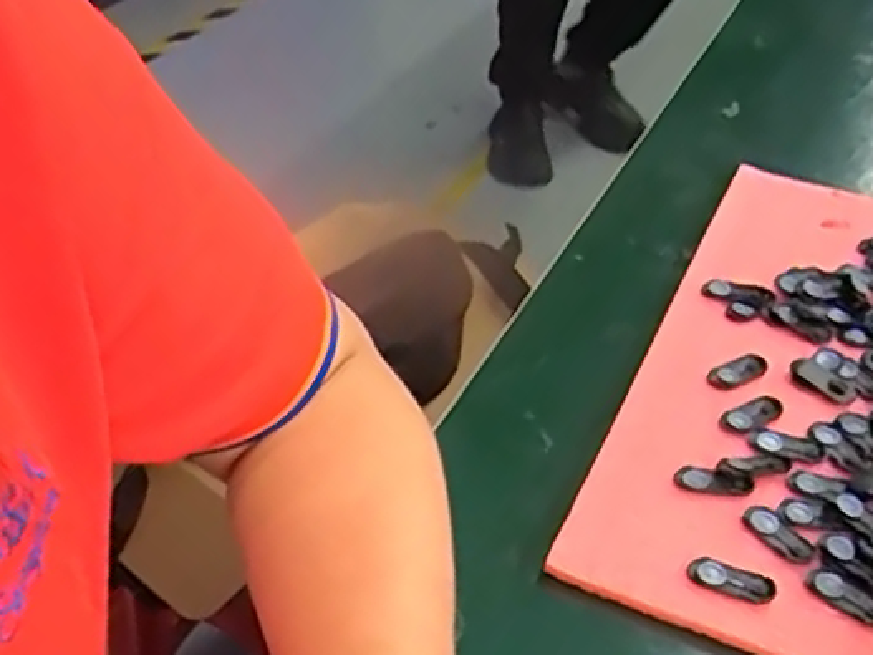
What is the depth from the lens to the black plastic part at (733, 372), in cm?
45.5
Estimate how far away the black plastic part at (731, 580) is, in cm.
36.6
